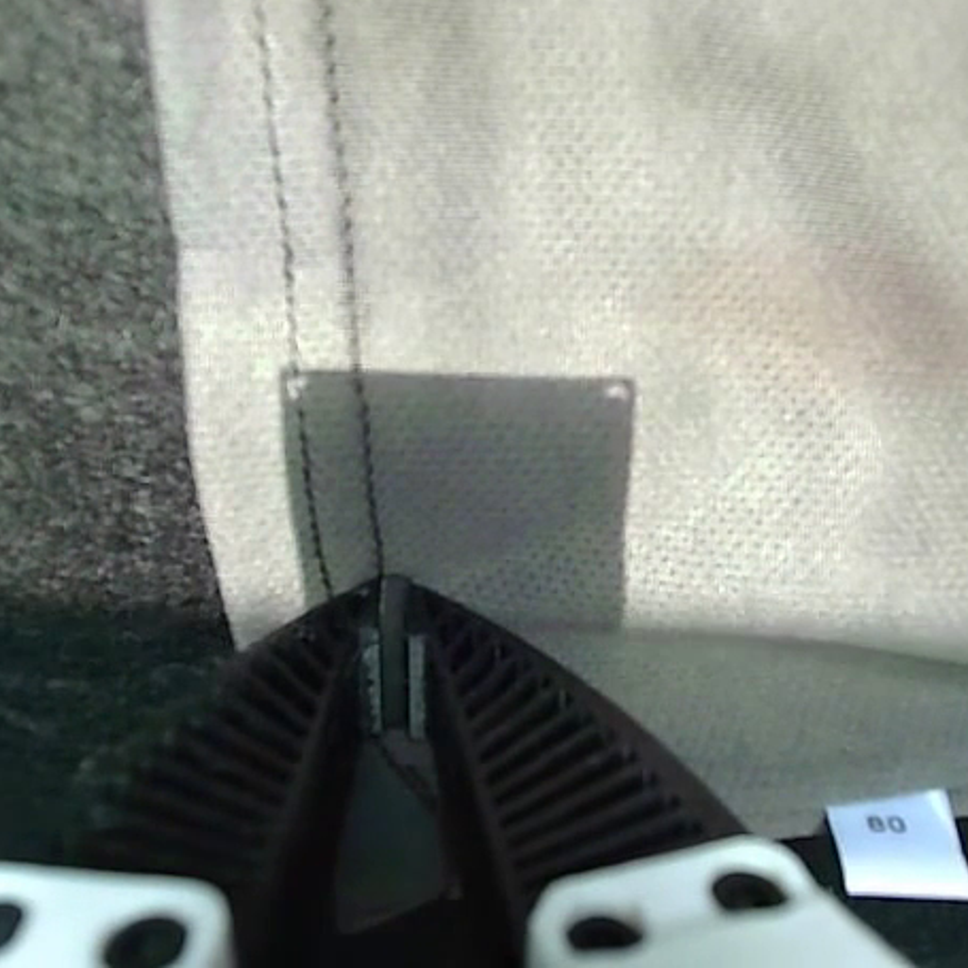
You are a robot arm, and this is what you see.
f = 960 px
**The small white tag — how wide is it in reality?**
It measures about 0.7 in.

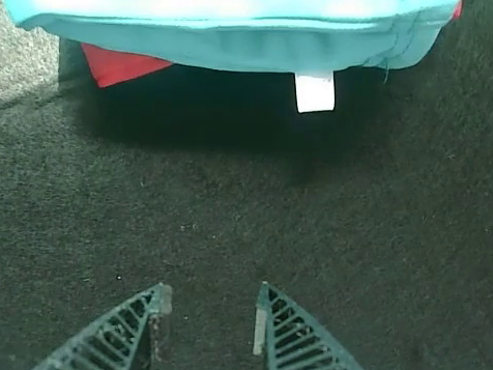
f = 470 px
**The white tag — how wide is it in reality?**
It measures about 0.6 in.

